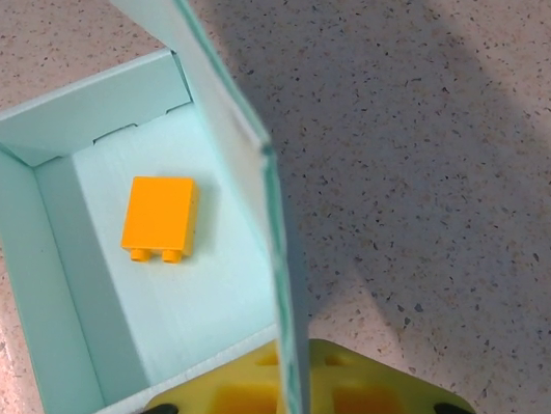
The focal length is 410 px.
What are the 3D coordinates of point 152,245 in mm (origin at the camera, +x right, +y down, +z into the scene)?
(-60, 19, 202)

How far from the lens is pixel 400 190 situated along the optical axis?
0.729 ft

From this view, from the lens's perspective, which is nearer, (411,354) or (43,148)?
(411,354)

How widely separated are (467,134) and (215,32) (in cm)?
17.2

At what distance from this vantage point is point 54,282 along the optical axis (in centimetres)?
20.7

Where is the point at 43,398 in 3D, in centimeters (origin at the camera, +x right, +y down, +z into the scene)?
(-9.5, 7.9, 17.0)

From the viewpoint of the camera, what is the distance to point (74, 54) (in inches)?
10.58

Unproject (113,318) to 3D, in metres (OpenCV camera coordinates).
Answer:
(-0.080, 0.055, 0.206)

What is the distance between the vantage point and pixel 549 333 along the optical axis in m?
0.191

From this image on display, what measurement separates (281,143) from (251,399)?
180 millimetres

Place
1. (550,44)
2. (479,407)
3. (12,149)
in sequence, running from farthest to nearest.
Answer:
1. (550,44)
2. (12,149)
3. (479,407)

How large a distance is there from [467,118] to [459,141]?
17mm

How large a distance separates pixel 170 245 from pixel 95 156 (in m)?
0.080

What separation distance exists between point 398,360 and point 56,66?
268 millimetres

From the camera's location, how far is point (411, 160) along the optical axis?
0.750 feet

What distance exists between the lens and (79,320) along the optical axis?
8.15 inches

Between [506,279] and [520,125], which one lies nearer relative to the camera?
[506,279]

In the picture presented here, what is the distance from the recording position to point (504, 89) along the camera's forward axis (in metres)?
0.242

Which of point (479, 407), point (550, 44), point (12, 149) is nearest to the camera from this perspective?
point (479, 407)

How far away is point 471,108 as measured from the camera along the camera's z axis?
0.238m

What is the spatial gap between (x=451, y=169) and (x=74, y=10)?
26.8 cm

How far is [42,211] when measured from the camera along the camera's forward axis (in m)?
0.226

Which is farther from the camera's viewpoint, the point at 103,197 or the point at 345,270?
the point at 103,197
